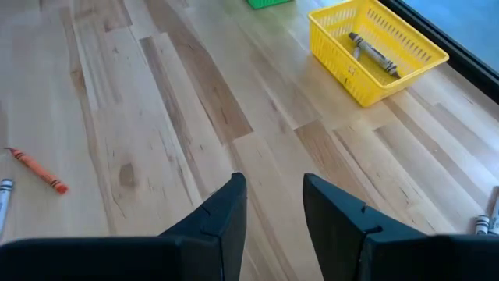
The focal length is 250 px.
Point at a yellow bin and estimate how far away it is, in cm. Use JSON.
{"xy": [361, 16], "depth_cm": 38.4}
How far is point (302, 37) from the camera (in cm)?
40.6
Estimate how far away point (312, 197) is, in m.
0.09
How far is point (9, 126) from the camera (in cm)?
30.8
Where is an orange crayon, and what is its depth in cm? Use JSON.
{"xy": [26, 160], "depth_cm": 27.9}
